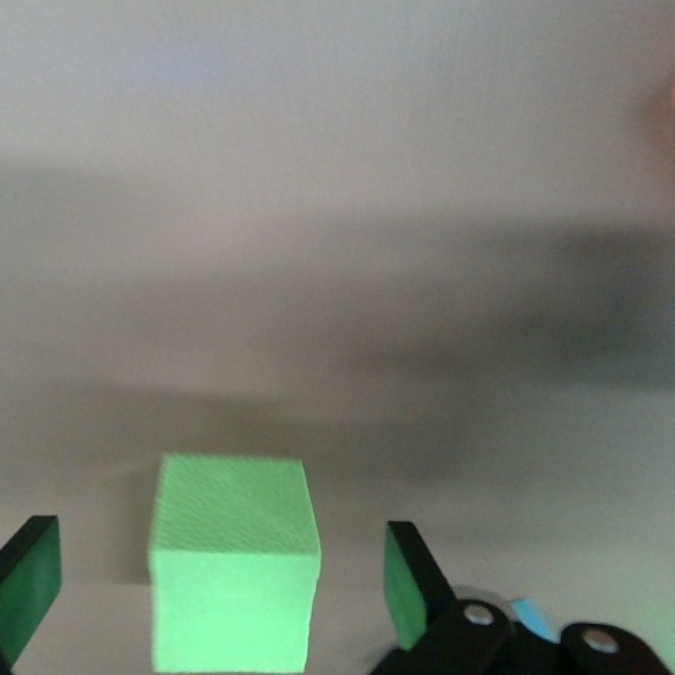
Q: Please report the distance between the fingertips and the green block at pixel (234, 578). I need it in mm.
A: It measures 14 millimetres.
